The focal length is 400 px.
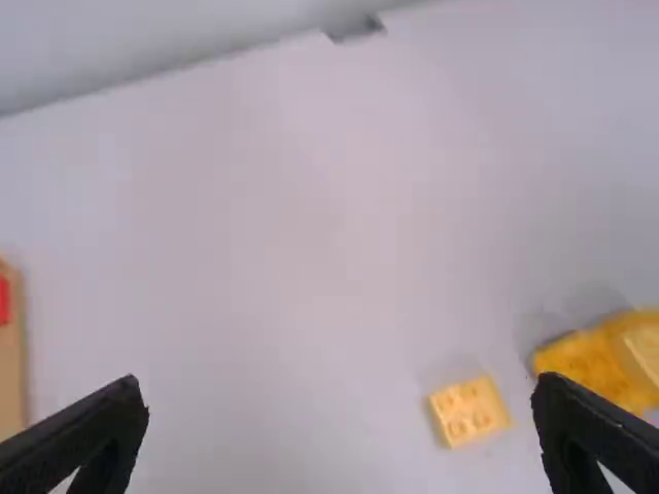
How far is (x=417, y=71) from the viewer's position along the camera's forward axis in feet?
1.438

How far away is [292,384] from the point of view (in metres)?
0.274

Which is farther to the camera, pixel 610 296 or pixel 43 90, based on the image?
pixel 43 90

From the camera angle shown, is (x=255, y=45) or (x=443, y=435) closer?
(x=443, y=435)

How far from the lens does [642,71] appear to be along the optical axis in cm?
43.2

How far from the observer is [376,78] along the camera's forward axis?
1.417ft

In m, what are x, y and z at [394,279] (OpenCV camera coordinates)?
(0.044, 0.022, 0.312)

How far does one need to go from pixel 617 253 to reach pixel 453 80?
23.7 centimetres

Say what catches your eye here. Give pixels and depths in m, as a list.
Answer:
- car (592, 368): 0.251 m
- small block (471, 411): 0.242 m

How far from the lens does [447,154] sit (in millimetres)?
376

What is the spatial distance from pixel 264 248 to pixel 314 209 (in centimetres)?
5.6

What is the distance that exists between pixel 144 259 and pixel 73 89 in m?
0.241

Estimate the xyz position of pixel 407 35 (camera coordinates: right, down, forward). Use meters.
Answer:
(0.082, -0.256, 0.473)

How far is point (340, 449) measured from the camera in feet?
0.831

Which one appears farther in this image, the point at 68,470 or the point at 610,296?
the point at 610,296

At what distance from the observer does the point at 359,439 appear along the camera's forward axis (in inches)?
10.08

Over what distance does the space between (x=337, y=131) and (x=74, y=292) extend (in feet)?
0.873

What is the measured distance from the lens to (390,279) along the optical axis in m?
0.312
